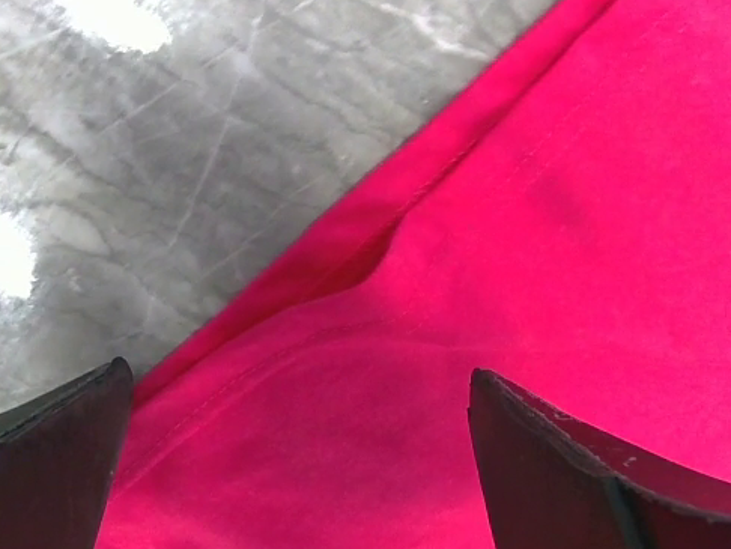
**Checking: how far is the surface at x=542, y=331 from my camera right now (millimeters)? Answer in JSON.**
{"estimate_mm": 178}

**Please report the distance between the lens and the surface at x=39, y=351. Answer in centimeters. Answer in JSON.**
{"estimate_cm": 14.1}

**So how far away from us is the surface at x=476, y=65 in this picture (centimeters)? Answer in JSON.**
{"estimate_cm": 15.3}

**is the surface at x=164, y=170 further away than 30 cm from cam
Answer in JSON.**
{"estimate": false}

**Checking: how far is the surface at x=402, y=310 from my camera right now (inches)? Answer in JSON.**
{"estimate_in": 6.4}

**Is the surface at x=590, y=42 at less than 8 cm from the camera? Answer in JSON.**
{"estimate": false}

